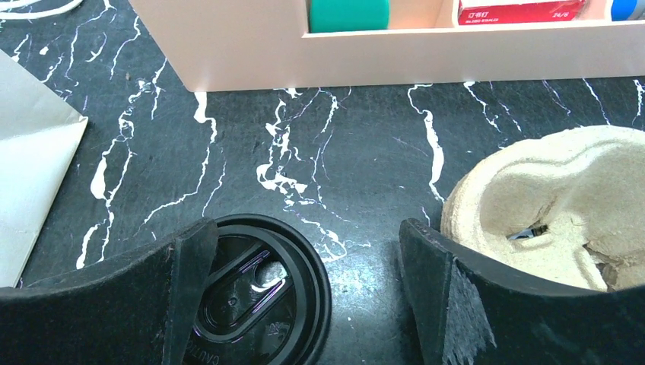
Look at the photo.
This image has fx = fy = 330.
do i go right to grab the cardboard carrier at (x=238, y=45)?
No
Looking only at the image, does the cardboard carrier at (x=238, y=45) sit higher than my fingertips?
Yes
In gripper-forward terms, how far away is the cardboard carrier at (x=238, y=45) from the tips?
92mm
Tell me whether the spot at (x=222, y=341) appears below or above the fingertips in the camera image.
Below
